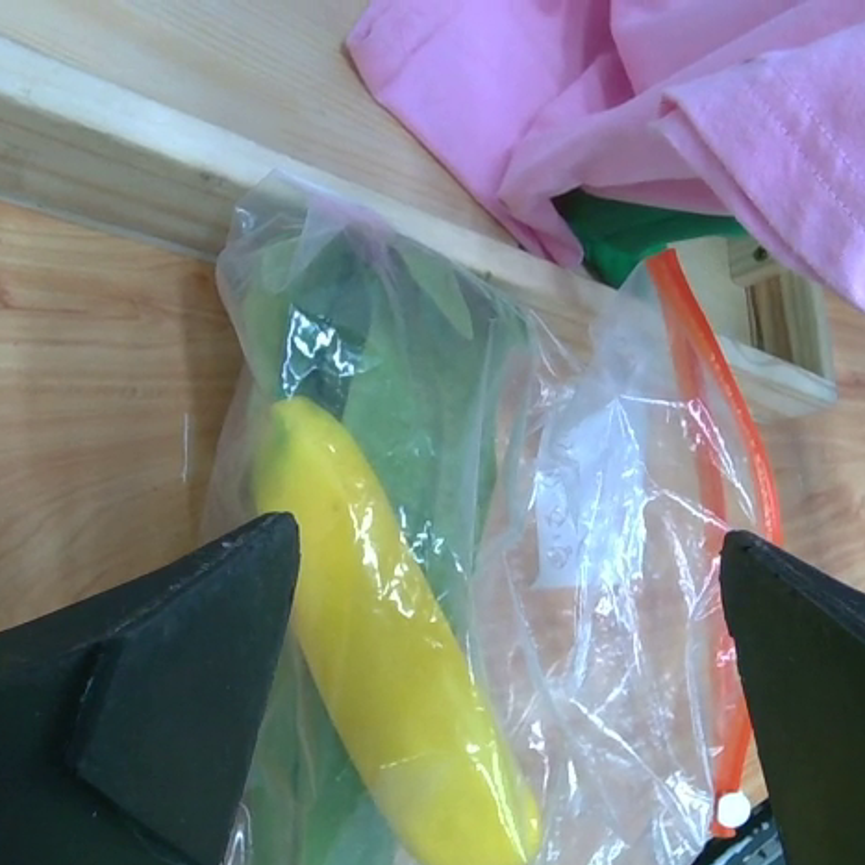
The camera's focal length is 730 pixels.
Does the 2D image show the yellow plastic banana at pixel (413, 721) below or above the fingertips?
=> below
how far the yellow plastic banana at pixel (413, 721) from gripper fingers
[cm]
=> 4.9 centimeters
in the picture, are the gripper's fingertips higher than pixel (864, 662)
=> yes
